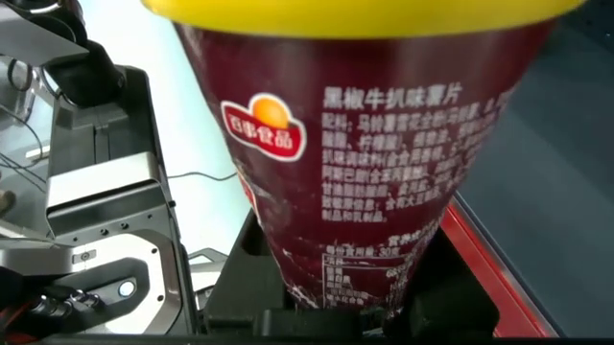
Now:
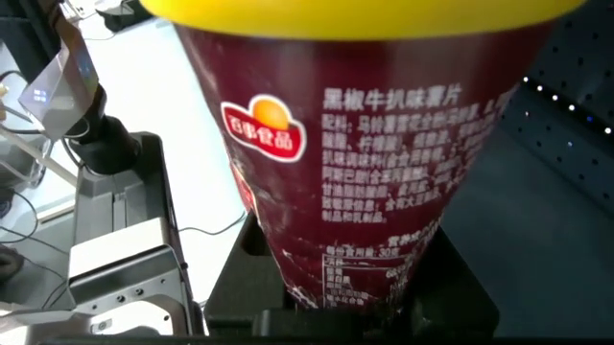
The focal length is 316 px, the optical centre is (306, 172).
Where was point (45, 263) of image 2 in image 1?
[36, 201]
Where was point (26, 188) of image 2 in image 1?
[11, 125]
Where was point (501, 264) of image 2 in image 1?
[583, 142]
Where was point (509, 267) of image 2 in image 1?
[591, 144]
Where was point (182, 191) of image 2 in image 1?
[185, 137]
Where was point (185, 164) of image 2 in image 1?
[187, 111]
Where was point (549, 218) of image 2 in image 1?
out of view
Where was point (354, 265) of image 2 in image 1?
on the gripper
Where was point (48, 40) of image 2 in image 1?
out of view
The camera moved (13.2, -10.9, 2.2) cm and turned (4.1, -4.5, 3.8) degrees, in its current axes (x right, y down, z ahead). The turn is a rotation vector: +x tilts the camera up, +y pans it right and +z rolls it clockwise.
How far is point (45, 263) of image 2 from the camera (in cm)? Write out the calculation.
Match in image 1: (36, 201)
Lens distortion: small
With the camera's turn undone = (36, 201) rotated by (-4.1, 4.5, -3.8) degrees = (77, 238)
Shift in x = 77 - 45 = 32 px
Pixels from centre = 77 - 306 = -229 px
Depth = (focal length * move right - pixels from centre * move ahead) / shift = (316 * 13.2 - (-229) * 2.2) / 32 = (4171.2 - (-503.8)) / 32 = 4675 / 32 = 146.1 cm
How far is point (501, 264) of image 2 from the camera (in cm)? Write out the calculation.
Match in image 1: (583, 142)
Lens distortion: small
With the camera's turn undone = (583, 142) rotated by (-4.1, 4.5, -3.8) degrees = (626, 143)
Shift in x = 626 - 501 = 125 px
Pixels from centre = 626 - 306 = 320 px
Depth = (focal length * move right - pixels from centre * move ahead) / shift = (316 * 13.2 - 320 * 2.2) / 125 = (4171.2 - 704) / 125 = 3467.2 / 125 = 27.7 cm
